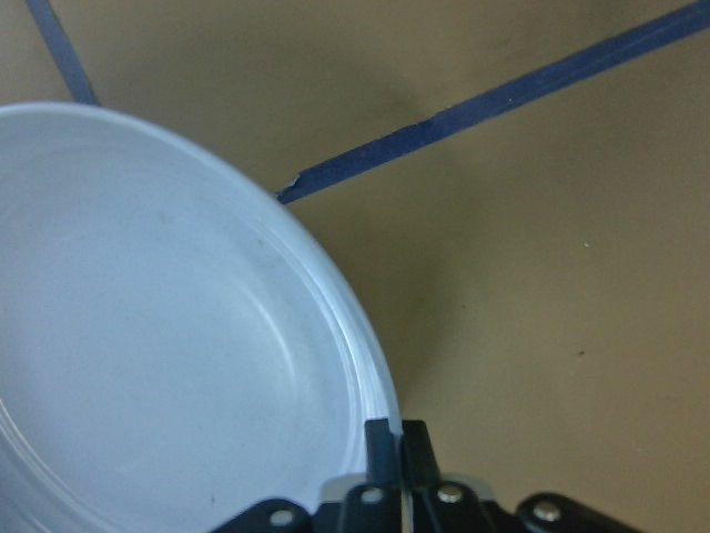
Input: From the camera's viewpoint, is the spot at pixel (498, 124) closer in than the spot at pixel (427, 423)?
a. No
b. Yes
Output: b. Yes
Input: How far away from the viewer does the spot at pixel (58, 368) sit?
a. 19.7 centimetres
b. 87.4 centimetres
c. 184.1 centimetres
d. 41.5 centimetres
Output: a. 19.7 centimetres
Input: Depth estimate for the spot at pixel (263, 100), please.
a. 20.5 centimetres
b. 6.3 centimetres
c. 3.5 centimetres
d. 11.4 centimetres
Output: a. 20.5 centimetres
